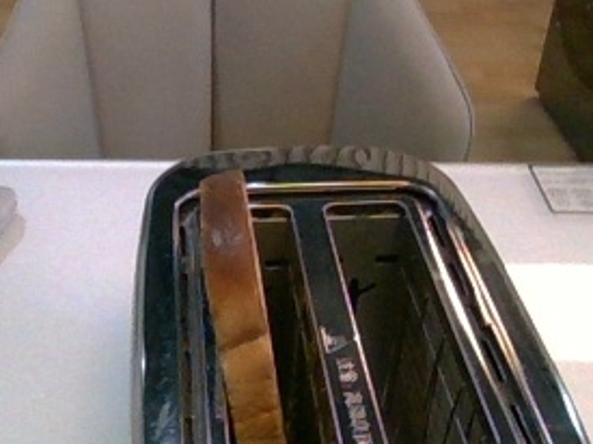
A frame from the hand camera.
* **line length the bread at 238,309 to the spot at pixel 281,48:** 25.1 in.
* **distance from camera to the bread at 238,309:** 11.7 in.
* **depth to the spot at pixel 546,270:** 26.8 in.
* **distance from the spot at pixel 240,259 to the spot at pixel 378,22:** 24.4 in.
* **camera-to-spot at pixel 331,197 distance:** 16.0 in.
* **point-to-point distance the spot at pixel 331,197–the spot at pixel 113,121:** 20.9 in.
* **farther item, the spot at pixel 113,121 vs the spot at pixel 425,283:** The spot at pixel 113,121.
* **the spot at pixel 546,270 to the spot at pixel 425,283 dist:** 12.9 in.
